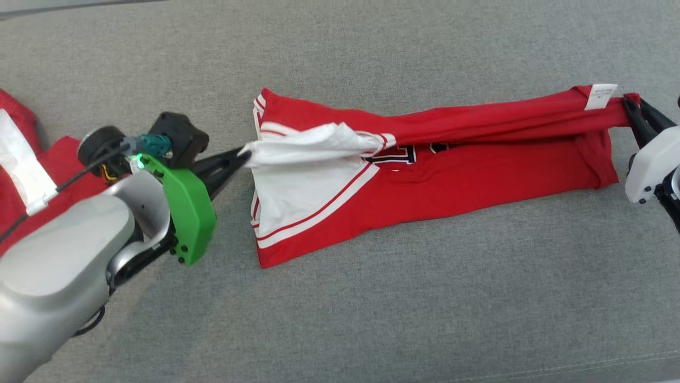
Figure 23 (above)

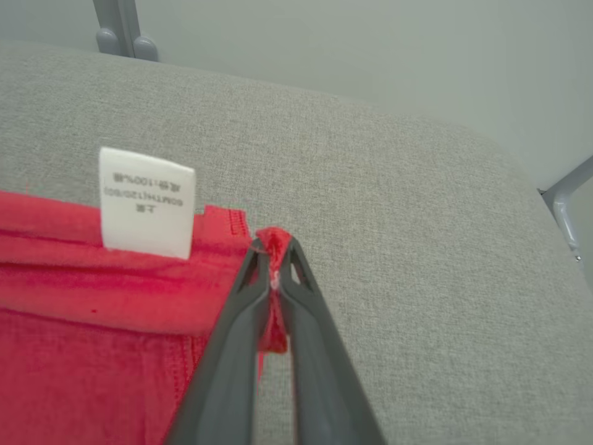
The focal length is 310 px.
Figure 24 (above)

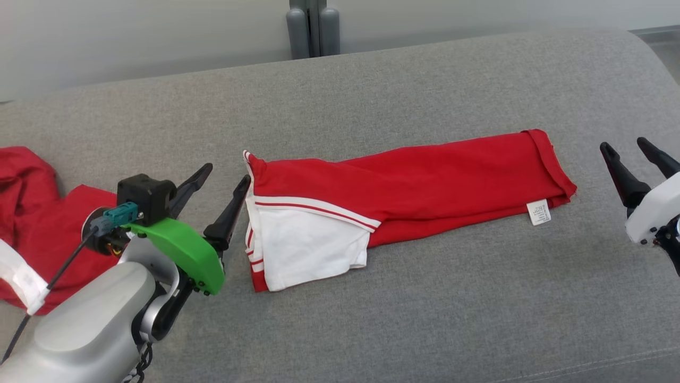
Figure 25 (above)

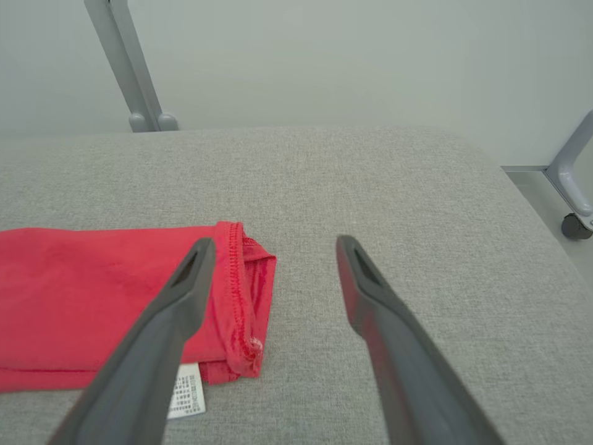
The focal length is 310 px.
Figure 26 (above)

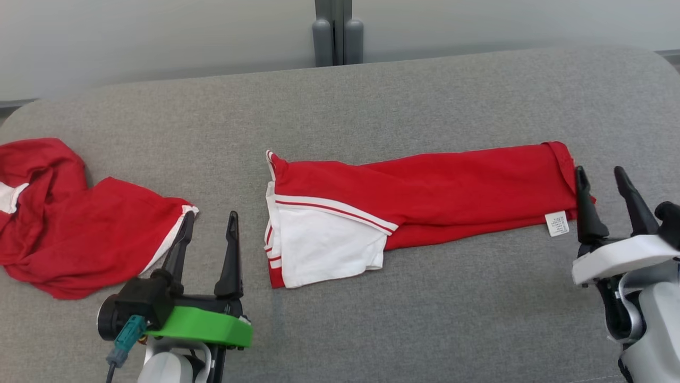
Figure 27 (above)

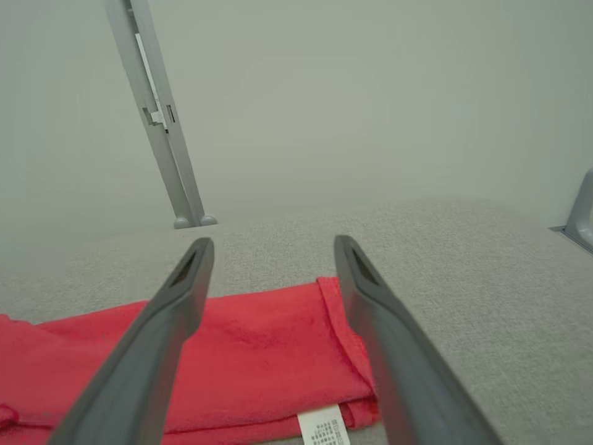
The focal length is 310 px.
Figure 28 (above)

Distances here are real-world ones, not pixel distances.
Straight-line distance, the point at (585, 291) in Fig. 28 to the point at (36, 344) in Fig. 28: 18.5 in.
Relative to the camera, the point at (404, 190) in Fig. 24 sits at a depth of 9.4 in.
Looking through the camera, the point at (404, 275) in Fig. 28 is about 12.2 in away.
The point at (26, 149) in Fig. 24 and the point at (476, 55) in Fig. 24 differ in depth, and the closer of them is the point at (26, 149) in Fig. 24.
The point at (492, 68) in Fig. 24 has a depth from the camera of 21.0 in.
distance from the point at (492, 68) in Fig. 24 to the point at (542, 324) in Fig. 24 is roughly 19.3 in
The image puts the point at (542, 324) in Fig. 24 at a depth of 8.2 in.
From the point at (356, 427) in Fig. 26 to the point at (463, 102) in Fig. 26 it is 26.9 in.
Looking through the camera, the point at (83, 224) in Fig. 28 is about 28.6 in away.
